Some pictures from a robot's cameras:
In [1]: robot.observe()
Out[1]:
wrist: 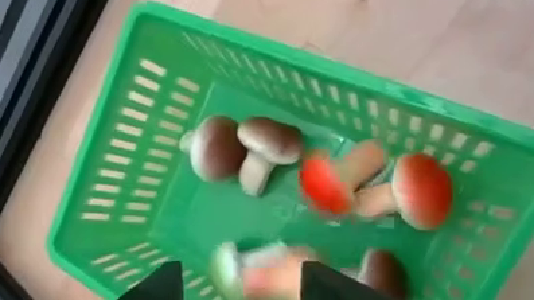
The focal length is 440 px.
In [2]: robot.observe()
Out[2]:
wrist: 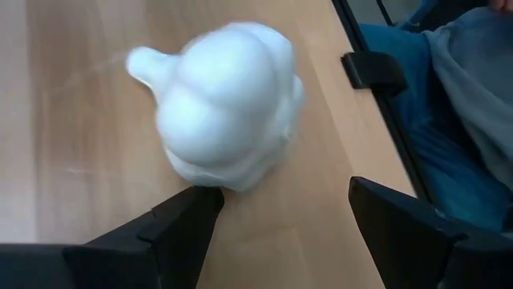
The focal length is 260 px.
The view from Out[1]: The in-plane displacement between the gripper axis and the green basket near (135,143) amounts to 1.6 inches left and 0.7 inches up.
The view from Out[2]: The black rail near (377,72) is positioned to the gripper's right.
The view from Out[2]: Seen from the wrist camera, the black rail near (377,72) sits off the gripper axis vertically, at 1.7 inches up.
